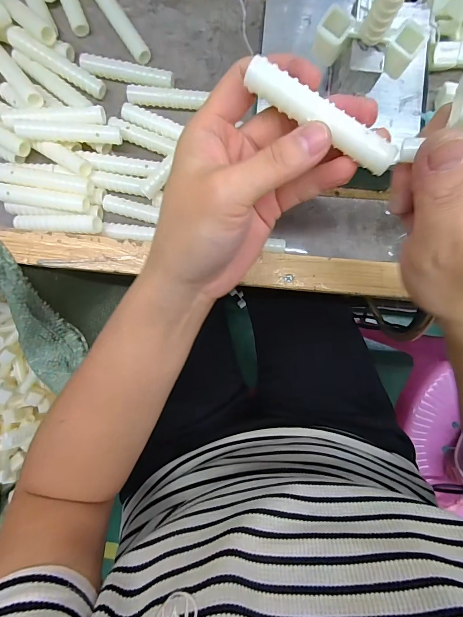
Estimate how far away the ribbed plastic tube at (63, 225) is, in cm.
26.6
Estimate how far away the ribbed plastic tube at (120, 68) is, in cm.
28.1
